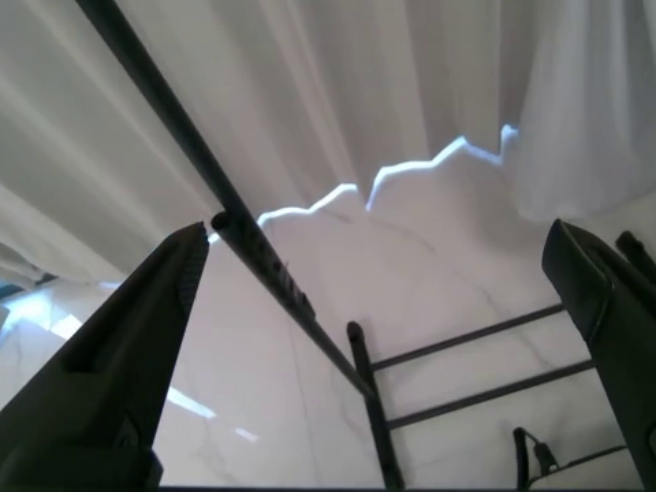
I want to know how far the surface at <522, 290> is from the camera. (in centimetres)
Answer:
109.7 cm
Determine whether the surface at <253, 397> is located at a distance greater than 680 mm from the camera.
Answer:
Yep
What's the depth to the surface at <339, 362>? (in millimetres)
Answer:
805 mm
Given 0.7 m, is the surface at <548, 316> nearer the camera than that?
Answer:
Nope
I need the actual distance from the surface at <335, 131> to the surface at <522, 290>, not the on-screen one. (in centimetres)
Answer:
63.4 cm
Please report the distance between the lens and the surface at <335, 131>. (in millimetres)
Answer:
1195 mm
